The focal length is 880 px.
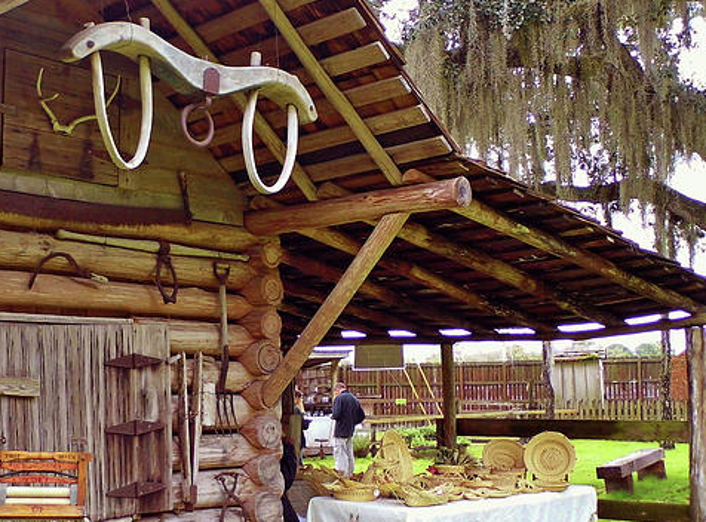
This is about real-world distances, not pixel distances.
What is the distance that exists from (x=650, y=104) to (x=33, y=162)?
10386 mm

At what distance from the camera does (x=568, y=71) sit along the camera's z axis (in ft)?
45.8

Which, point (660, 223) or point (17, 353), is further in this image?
point (660, 223)

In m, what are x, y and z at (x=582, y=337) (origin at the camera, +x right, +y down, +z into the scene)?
(2.55, 0.87, 10.09)

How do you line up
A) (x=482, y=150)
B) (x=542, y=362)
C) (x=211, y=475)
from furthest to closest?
(x=542, y=362), (x=482, y=150), (x=211, y=475)

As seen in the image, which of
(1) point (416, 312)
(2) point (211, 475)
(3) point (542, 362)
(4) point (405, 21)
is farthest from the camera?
(3) point (542, 362)

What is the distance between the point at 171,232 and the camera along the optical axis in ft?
21.6

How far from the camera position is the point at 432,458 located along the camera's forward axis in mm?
14402

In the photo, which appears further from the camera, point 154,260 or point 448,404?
point 448,404

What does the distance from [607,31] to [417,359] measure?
18275mm

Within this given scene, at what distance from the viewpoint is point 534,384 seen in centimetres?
2588

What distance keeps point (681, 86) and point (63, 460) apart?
39.8ft

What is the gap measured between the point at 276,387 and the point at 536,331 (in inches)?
194

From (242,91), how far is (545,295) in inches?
191

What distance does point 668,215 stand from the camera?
1442 centimetres

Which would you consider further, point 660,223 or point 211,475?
point 660,223

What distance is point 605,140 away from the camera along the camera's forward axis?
1428cm

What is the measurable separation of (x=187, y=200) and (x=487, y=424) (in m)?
5.21

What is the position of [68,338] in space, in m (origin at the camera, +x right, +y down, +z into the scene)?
(-1.95, 0.53, 5.88)

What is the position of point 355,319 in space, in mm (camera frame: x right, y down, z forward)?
(19, 736, 10964)

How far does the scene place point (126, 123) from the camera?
644 centimetres

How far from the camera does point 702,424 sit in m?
8.62

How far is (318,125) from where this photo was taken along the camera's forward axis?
21.0 feet
